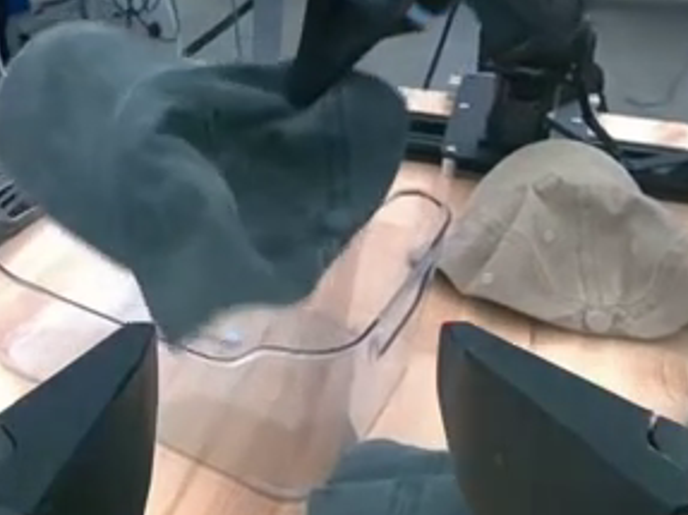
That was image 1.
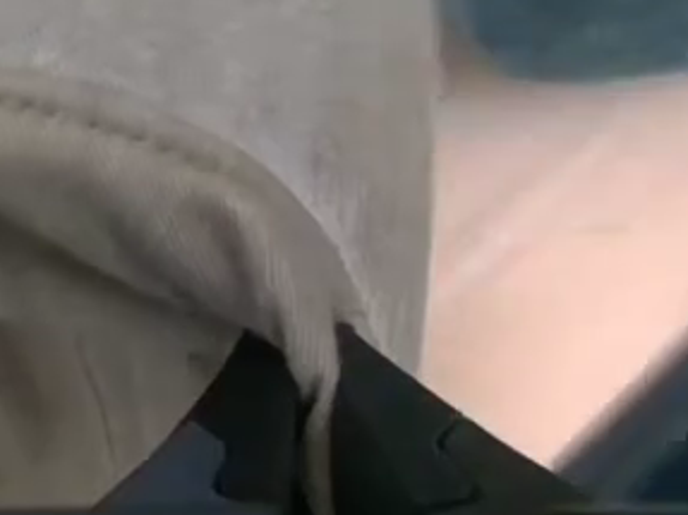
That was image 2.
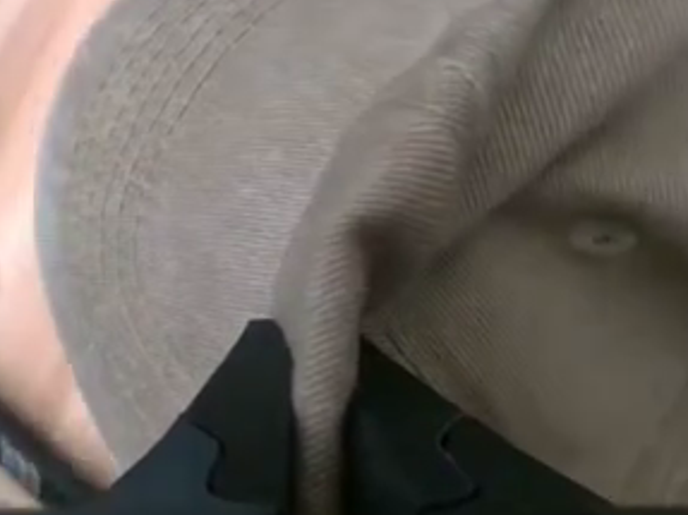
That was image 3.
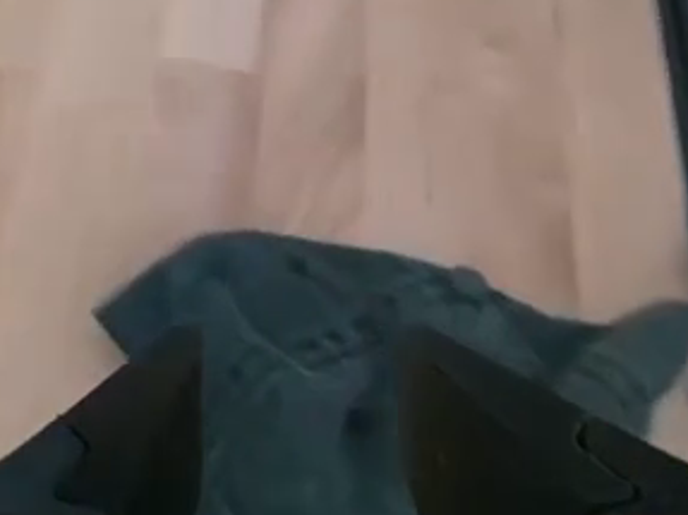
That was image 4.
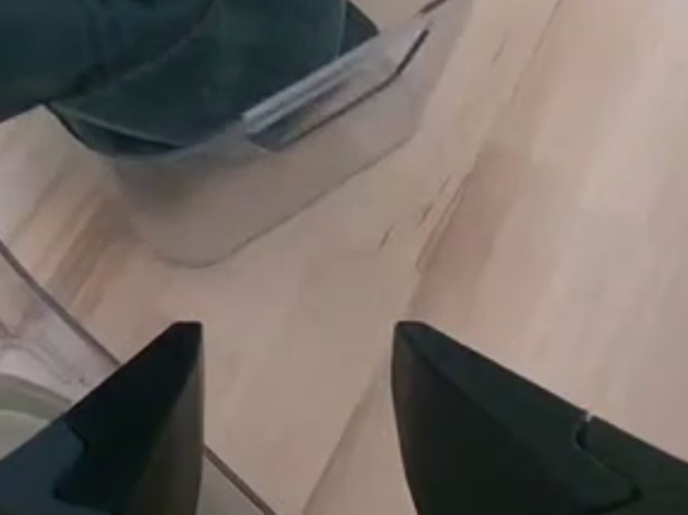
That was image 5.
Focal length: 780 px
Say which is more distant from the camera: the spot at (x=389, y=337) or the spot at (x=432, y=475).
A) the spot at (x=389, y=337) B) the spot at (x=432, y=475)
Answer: A) the spot at (x=389, y=337)
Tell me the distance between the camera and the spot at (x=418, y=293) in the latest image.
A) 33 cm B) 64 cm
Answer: A) 33 cm
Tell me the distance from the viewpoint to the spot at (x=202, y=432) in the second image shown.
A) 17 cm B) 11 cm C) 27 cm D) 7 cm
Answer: D) 7 cm
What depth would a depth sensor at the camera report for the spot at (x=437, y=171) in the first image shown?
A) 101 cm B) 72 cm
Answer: B) 72 cm
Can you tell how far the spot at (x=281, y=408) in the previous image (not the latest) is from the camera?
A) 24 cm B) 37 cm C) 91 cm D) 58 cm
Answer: A) 24 cm
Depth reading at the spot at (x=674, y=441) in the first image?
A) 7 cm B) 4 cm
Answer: A) 7 cm
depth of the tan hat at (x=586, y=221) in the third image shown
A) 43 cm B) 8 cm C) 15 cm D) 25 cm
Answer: C) 15 cm
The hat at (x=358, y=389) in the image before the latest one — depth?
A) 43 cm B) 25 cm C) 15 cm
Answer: B) 25 cm
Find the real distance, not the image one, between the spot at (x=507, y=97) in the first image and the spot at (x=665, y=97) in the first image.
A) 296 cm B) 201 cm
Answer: A) 296 cm
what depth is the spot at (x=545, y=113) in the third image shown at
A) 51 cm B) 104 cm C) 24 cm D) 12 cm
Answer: D) 12 cm
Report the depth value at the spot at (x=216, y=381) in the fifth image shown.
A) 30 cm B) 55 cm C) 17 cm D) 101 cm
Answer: A) 30 cm
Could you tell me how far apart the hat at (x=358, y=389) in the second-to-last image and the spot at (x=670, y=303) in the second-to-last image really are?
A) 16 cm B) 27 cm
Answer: A) 16 cm
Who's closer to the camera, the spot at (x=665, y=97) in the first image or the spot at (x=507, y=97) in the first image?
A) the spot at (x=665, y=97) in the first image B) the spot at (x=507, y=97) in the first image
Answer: B) the spot at (x=507, y=97) in the first image
